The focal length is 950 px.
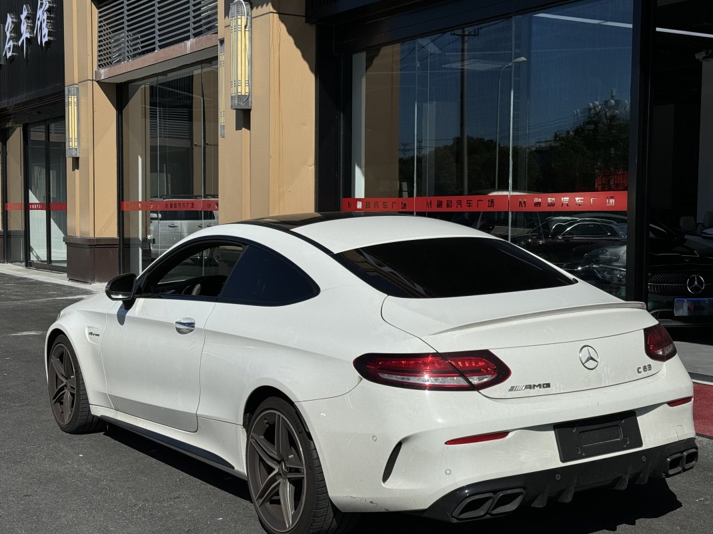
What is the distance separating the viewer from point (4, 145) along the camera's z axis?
2592 cm

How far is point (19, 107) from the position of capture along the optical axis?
23799 millimetres

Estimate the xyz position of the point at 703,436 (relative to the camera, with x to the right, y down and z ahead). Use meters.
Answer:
(2.31, 1.13, 6.33)

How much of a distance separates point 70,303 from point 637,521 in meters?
12.3

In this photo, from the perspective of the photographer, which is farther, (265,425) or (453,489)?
(265,425)

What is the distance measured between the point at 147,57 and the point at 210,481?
42.2 ft

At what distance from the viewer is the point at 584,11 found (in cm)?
973

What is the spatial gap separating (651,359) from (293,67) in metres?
9.73

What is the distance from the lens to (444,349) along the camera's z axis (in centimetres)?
377

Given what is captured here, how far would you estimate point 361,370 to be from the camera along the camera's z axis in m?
3.86

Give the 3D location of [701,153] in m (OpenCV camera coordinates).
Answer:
(7.67, -2.54, 21.12)

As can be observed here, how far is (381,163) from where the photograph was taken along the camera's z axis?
12811 millimetres

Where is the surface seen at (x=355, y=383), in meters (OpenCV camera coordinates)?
(-0.01, 0.48, 3.87)

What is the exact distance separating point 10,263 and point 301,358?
2354cm

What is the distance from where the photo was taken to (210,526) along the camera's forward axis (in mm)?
4601

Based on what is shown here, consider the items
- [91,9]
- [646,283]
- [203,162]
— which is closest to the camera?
[646,283]

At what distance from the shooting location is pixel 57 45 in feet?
68.0

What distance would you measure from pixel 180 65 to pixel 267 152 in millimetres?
4468

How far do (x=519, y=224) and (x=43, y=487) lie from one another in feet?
21.2

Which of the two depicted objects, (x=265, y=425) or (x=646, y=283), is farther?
(x=646, y=283)

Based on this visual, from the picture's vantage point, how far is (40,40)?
21552 millimetres

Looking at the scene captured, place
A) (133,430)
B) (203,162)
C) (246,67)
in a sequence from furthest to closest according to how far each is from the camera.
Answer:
1. (203,162)
2. (246,67)
3. (133,430)

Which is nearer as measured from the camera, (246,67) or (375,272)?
(375,272)
